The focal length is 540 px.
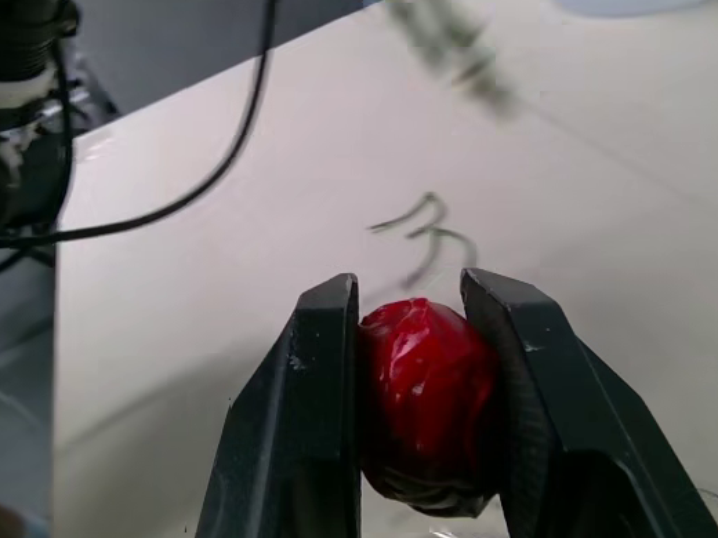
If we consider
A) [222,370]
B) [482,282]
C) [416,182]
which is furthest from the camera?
[416,182]

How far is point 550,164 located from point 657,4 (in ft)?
0.753

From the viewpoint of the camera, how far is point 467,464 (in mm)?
71

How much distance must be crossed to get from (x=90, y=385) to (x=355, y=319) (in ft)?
1.018

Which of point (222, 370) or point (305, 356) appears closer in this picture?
point (305, 356)

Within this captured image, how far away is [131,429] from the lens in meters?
0.303

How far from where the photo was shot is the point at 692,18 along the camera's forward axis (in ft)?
1.429

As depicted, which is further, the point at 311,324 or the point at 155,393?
the point at 155,393

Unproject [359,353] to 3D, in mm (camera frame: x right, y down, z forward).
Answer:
(0, 12, 79)

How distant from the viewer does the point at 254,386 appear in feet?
0.220

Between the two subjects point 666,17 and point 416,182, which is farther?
point 666,17

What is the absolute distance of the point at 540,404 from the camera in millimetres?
61

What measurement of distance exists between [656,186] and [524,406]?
302 mm

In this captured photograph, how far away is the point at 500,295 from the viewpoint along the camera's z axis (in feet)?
0.259

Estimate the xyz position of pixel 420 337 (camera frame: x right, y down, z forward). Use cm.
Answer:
(0.8, 0.9, 7.5)

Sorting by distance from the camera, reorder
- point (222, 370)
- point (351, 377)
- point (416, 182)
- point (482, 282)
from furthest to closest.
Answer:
1. point (416, 182)
2. point (222, 370)
3. point (482, 282)
4. point (351, 377)

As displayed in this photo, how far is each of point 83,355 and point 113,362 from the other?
0.030m

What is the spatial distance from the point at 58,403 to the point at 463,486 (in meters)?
0.332

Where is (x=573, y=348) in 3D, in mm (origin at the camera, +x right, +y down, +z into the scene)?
(27, 10, 67)

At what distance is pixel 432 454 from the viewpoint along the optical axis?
0.231 ft

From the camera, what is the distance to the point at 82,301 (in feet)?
1.296

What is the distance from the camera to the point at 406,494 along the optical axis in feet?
0.244

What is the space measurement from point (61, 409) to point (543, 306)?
13.29 inches
